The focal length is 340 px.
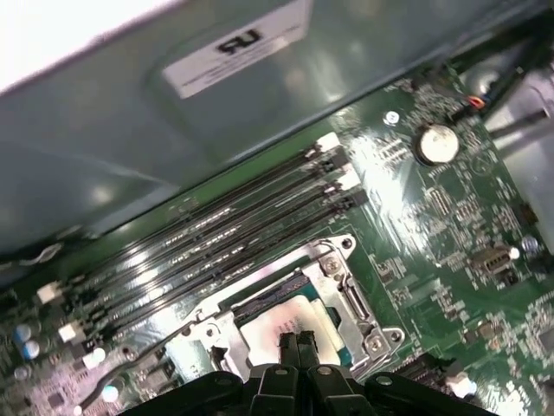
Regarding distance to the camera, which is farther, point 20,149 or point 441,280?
point 441,280

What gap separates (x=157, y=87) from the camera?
65 mm

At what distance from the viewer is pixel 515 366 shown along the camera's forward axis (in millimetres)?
185

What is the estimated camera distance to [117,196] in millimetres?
134

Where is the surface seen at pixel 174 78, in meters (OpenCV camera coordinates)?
(-0.019, -0.025, 0.065)

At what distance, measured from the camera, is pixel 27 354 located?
0.545ft

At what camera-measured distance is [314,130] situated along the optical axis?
179 mm

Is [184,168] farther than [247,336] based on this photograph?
No

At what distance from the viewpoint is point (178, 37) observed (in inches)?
2.10

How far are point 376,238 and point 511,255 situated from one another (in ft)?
0.217

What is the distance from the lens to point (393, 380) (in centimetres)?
10.0

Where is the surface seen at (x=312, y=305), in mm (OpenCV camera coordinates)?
(19, 47, 172)

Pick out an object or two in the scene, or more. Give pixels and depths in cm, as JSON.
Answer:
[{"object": "open metal-framed socket", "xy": [348, 290], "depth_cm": 17.5}, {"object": "round coin battery", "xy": [437, 143], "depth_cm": 17.7}, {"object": "cpu", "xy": [290, 315], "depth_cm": 17.1}]

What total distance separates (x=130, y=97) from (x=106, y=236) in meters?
0.130

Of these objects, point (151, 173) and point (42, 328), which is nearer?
point (151, 173)

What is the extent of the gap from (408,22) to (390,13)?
1.9 centimetres

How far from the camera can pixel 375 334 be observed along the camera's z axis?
0.578 feet

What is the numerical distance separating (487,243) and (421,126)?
7.3 cm
